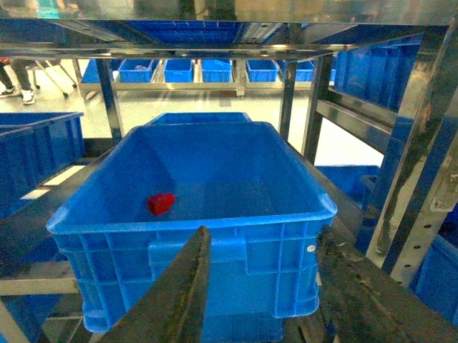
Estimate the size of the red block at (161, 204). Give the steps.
True span ≈ 5.7 cm
Edges: (147, 204), (173, 204)
Span in the image = 173 - 147 = 26 px
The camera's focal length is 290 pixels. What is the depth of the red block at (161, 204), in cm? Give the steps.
Depth = focal length · true span / span in the image = 290 · 5.7 / 26 = 63.6 cm
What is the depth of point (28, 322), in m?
0.560
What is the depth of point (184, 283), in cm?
7.5
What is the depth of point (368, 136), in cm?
69.5
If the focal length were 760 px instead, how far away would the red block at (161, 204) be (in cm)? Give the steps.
Depth = focal length · true span / span in the image = 760 · 5.7 / 26 = 166.6 cm
